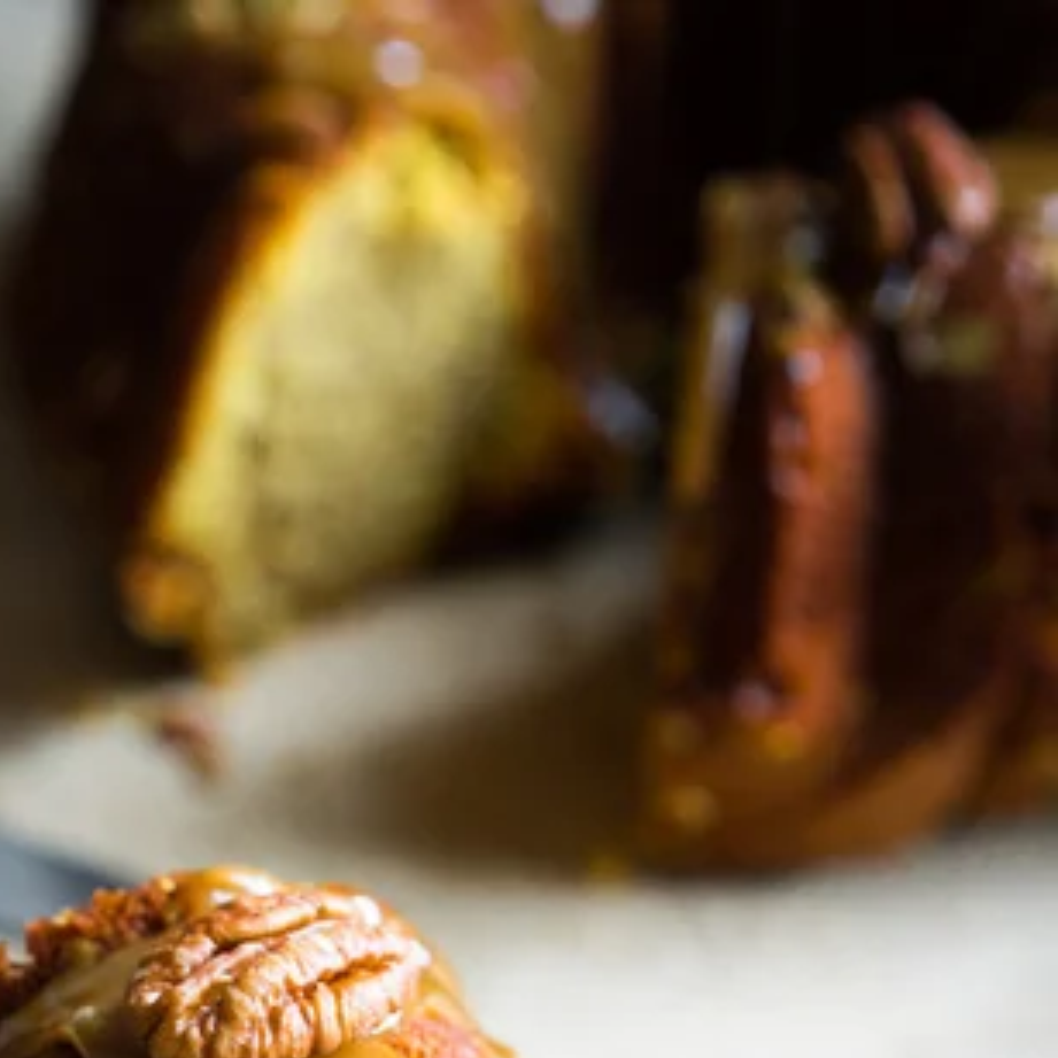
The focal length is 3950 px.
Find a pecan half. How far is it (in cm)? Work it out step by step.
Pixel: (273, 980)
Edges: (136, 1014), (422, 945)
Apparent span = √((422 - 136)² + (1014 - 945)²) = 294 px
True span ≈ 2.6 cm
Distance from the camera = focal length · true span / apparent span = 3950 · 2.6 / 294 = 34.9 cm
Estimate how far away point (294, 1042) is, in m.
0.348
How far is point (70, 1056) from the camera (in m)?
0.363
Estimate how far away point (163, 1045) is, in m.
0.348
